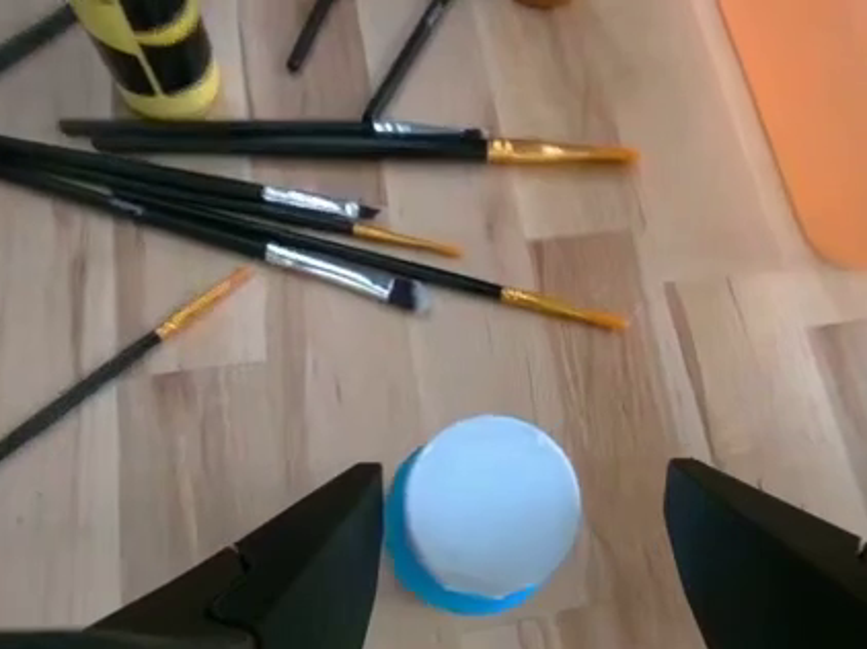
Q: Let's figure out how wide the white cap is. In cm, please.
A: 2.6 cm
Q: Give the depth of the yellow bottle relative to the camera. In cm, please.
A: 19.0 cm
Q: Tell me how far into the scene the white cap sits, measured from the camera. In cm, please.
A: 10.0 cm
Q: From the yellow bottle at pixel (146, 31), how far is the white cap at pixel (489, 483)? In cm, please.
A: 17.4 cm
